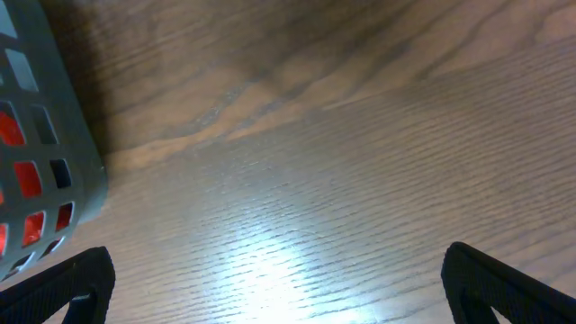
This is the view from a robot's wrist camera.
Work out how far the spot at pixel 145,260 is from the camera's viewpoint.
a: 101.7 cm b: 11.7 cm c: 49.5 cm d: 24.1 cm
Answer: d
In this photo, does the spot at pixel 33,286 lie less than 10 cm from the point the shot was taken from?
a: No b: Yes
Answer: b
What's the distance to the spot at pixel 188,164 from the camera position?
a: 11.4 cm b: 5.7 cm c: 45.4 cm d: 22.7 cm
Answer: d
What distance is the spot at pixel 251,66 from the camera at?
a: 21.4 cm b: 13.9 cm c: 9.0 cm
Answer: a
